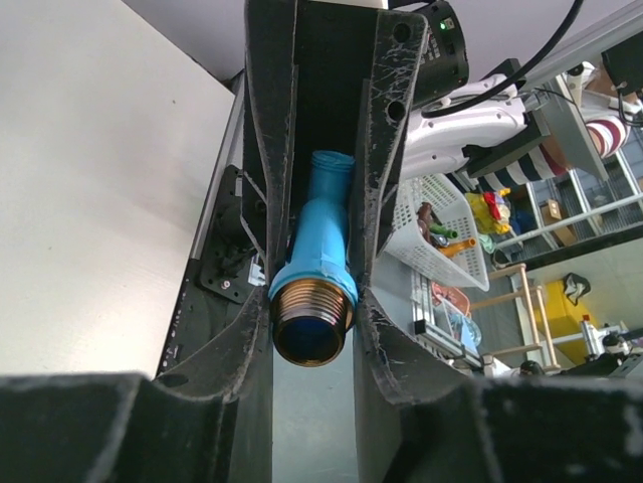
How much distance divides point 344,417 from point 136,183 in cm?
42.6

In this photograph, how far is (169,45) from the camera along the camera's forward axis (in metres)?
0.63

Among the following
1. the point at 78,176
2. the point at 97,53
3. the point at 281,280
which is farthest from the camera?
the point at 97,53

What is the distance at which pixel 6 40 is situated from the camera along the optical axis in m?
0.45

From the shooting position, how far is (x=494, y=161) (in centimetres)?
48.5

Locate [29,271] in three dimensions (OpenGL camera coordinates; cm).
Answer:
(-26.5, -2.7, -38.9)

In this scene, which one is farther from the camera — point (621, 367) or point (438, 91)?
point (621, 367)

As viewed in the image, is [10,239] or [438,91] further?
[10,239]

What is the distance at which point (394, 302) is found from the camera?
0.85m

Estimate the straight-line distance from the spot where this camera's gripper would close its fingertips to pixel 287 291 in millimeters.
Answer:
30

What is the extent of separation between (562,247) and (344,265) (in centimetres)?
461.3

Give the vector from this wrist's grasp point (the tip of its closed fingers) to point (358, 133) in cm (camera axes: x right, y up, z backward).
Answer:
(1.6, 6.2, -2.5)

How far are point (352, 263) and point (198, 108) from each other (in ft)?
1.80

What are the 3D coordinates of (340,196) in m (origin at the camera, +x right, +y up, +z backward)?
(0.007, 0.018, -0.173)

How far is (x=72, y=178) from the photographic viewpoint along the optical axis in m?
0.45

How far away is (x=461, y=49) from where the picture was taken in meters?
0.28

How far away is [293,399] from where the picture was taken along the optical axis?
0.57m

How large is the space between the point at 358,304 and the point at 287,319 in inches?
0.89

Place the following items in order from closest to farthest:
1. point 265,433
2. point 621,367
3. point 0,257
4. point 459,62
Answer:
1. point 265,433
2. point 459,62
3. point 0,257
4. point 621,367

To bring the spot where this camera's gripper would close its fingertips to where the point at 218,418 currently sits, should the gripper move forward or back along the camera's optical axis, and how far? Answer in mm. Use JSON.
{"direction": "back", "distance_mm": 97}

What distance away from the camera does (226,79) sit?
75.2cm

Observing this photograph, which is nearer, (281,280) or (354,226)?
(281,280)

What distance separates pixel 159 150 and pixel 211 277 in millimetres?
176

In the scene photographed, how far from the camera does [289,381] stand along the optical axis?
22.51 inches

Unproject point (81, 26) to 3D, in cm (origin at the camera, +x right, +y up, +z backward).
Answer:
(-29.3, 26.3, -52.5)

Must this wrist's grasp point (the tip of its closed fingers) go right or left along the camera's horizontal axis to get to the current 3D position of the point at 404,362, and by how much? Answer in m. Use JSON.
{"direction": "right", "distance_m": 0.017}

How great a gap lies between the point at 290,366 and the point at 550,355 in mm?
2648
